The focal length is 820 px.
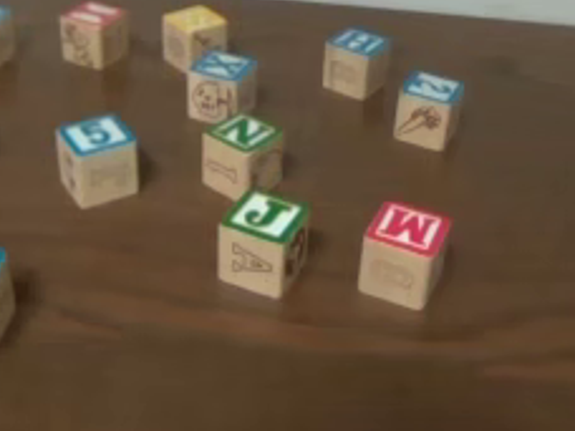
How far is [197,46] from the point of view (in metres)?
0.50

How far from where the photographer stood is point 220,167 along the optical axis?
40.2cm

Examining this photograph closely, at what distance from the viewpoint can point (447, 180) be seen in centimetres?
43.0

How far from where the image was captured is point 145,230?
0.39 meters

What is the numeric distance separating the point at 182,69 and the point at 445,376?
0.891 ft

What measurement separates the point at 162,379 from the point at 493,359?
130 millimetres

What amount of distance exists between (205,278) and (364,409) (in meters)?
0.09

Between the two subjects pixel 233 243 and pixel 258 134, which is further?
pixel 258 134

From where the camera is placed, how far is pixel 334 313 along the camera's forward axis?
35.0 centimetres

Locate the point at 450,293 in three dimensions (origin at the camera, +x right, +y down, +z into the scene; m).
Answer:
(0.071, 0.033, 0.361)

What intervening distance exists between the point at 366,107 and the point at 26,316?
9.33 inches

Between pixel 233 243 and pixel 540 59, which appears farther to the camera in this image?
pixel 540 59

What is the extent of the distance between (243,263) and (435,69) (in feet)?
0.81

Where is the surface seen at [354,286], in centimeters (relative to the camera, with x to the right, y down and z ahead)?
(3.0, 3.0, 36.3)

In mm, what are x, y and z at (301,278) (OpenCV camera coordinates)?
(7, 27, 366)

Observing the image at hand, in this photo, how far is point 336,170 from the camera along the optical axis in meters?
0.43

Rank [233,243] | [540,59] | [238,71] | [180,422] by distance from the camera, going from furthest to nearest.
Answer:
[540,59] > [238,71] > [233,243] > [180,422]

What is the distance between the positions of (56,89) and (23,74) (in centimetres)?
2.9

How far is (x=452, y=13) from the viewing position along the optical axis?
1.996 feet

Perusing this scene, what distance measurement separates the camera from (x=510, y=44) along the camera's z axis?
22.50 inches

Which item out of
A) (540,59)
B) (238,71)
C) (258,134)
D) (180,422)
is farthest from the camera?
(540,59)

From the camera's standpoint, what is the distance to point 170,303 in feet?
1.15
